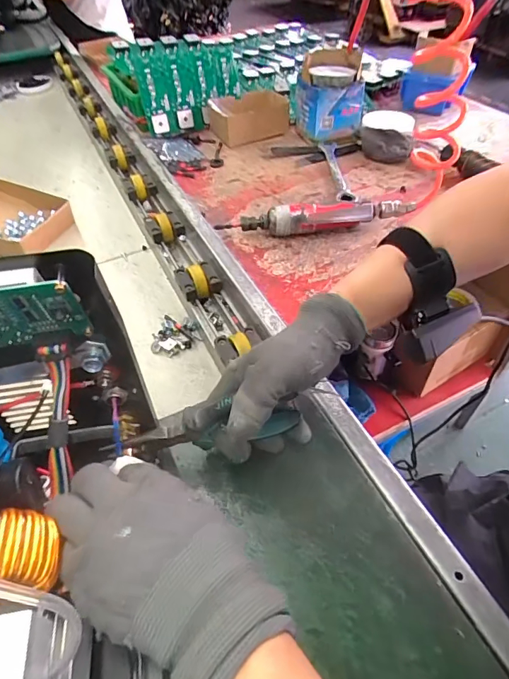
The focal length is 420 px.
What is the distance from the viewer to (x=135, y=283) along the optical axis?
25.93 inches

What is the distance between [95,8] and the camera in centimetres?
136.1

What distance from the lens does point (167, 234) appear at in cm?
66.4

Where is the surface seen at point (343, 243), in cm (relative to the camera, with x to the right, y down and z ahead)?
(12.5, -13.4, 58.9)

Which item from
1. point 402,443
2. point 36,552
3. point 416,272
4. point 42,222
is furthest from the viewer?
point 402,443

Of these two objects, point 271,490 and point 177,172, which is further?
point 177,172

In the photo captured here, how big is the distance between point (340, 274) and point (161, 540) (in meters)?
0.408

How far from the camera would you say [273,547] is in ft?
1.035

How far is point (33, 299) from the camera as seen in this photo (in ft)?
0.753

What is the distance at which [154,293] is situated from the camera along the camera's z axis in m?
0.635

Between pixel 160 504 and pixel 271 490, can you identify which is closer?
pixel 160 504

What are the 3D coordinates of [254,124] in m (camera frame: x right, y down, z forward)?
(-0.001, -0.407, 0.799)

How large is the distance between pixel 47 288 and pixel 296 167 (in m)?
0.612

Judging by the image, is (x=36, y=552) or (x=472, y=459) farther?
(x=472, y=459)

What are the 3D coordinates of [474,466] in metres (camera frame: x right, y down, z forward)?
(0.618, 0.357, 1.186)

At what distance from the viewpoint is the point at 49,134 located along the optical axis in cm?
102.8

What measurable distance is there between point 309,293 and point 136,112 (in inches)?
23.09

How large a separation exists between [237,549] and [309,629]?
10.4 cm

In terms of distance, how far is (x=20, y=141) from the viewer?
3.315 feet

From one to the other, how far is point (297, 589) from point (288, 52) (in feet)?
3.935

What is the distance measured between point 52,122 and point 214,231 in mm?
759

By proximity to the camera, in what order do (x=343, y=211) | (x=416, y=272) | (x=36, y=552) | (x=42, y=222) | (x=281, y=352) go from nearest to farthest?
(x=36, y=552) < (x=281, y=352) < (x=416, y=272) < (x=343, y=211) < (x=42, y=222)

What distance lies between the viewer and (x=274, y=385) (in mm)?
281
